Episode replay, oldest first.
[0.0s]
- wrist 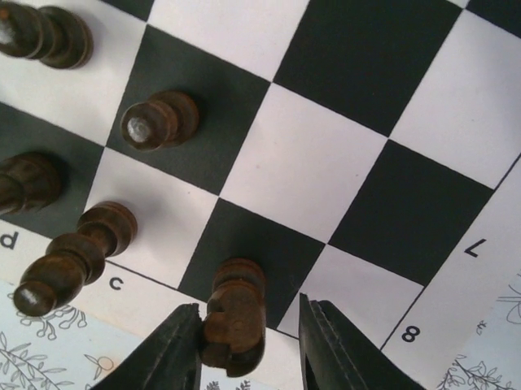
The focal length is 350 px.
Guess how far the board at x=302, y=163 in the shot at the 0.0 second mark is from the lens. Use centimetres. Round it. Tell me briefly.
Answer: Estimated at 10 cm.
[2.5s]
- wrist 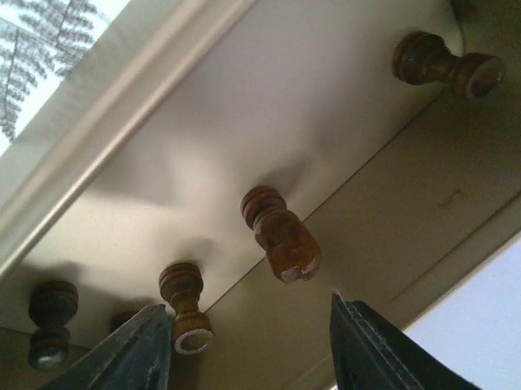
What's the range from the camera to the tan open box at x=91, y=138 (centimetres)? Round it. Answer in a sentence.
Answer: That's 5 cm.
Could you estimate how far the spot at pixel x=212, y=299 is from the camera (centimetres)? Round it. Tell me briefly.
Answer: Roughly 15 cm.
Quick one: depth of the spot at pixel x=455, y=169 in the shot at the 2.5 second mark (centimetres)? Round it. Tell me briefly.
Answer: Estimated at 12 cm.
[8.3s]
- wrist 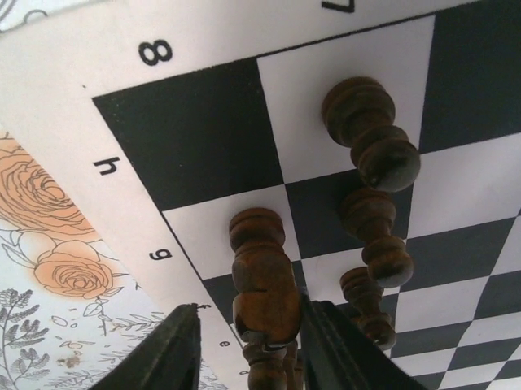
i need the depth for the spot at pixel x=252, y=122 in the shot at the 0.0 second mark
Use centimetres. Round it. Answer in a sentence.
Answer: That's 10 cm.
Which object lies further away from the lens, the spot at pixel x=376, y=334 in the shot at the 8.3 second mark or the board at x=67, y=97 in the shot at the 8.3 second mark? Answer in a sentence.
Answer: The spot at pixel x=376, y=334 in the shot at the 8.3 second mark is the farther one.
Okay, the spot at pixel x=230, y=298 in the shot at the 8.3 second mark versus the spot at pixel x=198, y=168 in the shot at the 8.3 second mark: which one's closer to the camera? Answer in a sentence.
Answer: Pretty sure it's the spot at pixel x=198, y=168 in the shot at the 8.3 second mark.
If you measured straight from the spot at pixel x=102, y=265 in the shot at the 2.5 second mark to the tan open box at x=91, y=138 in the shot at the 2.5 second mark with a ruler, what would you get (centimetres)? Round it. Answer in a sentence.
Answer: The distance is about 9 cm.
